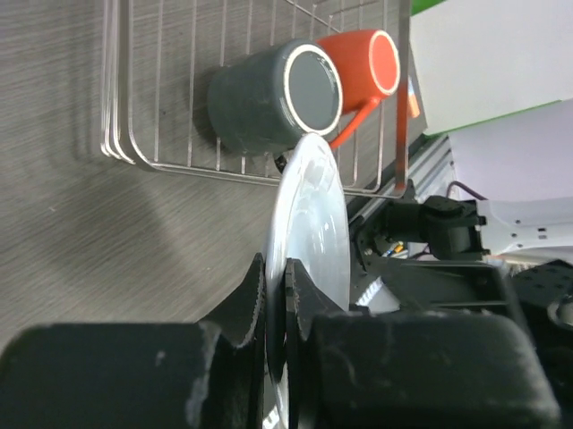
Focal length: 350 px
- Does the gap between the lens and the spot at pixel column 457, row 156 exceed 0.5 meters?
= Yes.
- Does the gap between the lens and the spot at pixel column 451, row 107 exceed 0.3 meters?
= Yes.
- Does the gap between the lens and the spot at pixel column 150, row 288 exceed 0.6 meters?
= No.
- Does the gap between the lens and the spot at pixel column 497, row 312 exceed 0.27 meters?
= No.
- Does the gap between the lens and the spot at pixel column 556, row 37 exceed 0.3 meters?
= Yes.
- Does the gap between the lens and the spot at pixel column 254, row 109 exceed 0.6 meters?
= No.
